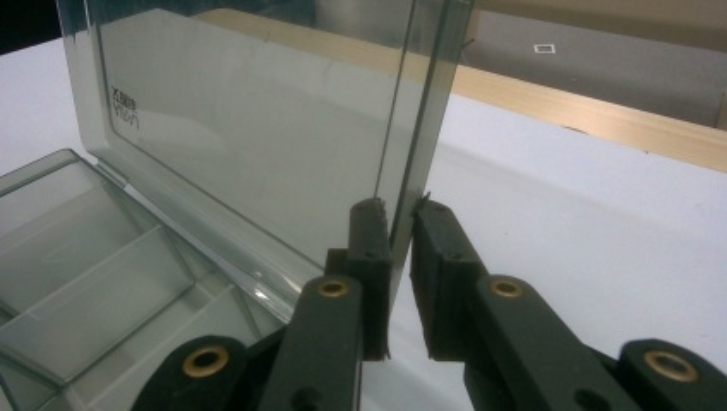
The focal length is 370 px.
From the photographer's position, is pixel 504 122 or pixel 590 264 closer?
pixel 590 264

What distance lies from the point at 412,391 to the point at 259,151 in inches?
4.21

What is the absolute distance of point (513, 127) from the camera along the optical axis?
0.266m

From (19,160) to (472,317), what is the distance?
33.3cm

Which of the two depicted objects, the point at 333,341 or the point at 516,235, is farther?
the point at 516,235

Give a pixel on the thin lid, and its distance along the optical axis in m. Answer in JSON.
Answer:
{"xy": [258, 129], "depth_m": 0.132}

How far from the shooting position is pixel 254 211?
0.144 m

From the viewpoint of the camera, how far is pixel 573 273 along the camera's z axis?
0.177m

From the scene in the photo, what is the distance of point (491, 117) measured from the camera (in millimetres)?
277

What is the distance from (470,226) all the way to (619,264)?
72 mm

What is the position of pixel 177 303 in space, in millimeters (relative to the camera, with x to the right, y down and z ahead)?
(-86, 46, 172)

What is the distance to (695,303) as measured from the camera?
6.39 inches

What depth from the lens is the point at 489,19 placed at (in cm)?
227.9

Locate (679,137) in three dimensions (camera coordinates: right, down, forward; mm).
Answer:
(242, -52, 282)

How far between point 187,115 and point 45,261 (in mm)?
92

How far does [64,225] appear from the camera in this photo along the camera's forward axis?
6.56 inches

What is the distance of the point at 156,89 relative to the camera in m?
0.171

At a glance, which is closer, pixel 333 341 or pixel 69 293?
pixel 333 341
